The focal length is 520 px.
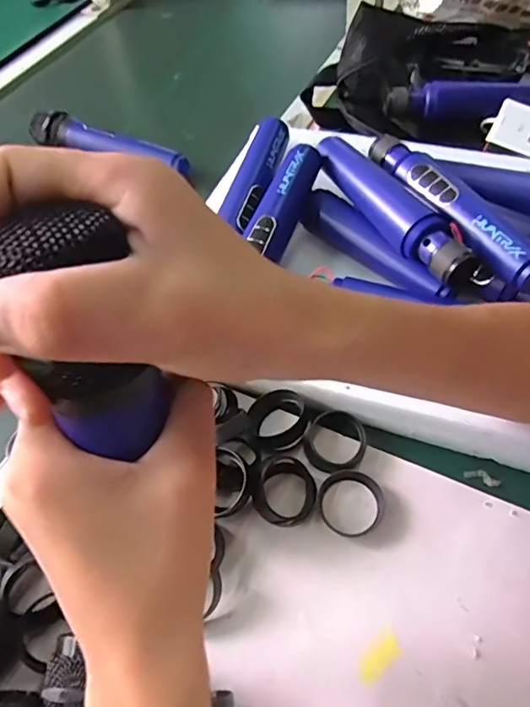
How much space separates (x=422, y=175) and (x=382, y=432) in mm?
205

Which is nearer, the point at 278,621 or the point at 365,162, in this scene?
the point at 278,621

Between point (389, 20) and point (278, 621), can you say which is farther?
point (389, 20)

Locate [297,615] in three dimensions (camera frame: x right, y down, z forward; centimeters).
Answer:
(2.0, 16.0, 32.1)

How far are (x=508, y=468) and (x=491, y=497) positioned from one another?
1.08 inches

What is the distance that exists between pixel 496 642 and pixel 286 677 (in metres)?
0.12

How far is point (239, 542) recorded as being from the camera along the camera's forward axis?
1.155ft

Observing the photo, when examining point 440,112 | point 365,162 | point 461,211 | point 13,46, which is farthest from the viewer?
point 13,46

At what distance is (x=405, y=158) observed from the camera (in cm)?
44.3

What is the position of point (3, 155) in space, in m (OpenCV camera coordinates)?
(-0.079, -0.060, 0.158)

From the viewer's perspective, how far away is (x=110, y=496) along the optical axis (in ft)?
0.58

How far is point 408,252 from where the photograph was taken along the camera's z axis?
0.40 meters

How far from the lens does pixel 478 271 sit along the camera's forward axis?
411 millimetres

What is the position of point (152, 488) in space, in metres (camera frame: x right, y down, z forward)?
(-0.039, 0.047, 0.181)

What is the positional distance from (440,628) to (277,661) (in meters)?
0.10

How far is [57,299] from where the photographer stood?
0.13m

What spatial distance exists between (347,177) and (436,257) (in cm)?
11.9

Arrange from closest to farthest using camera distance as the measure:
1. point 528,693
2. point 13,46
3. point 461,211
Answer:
point 528,693 → point 461,211 → point 13,46

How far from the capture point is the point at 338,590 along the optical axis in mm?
329

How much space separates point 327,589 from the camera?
33.0 centimetres

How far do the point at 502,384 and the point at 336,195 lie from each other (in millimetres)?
248

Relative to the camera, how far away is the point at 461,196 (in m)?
0.40
